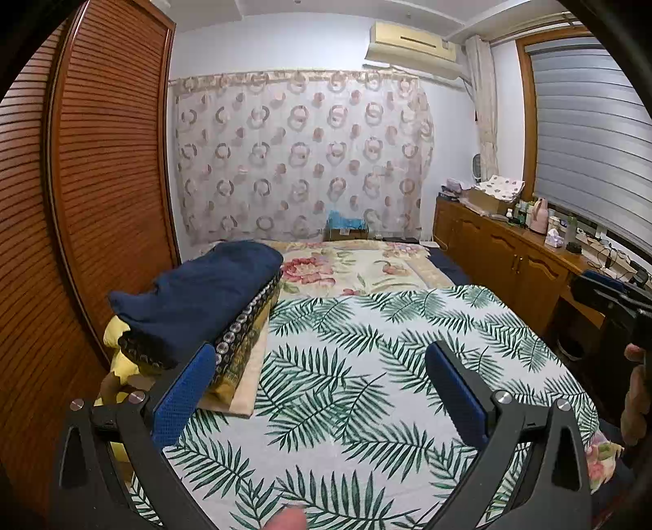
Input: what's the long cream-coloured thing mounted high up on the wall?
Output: it's an air conditioner unit.
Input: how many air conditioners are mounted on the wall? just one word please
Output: one
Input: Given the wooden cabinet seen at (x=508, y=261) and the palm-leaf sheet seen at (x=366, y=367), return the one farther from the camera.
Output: the wooden cabinet
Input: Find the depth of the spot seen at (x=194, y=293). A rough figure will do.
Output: ~12 inches
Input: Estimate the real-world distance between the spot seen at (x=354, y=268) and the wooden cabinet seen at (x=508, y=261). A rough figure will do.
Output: ~40 inches
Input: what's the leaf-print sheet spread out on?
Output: on the bed
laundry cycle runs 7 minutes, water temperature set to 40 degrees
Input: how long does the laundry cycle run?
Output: the laundry cycle runs for 7 minutes.
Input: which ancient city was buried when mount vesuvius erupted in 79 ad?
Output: pompeii was buried by the eruption, along with nearby towns like herculaneum.
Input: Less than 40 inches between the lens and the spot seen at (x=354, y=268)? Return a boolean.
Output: false
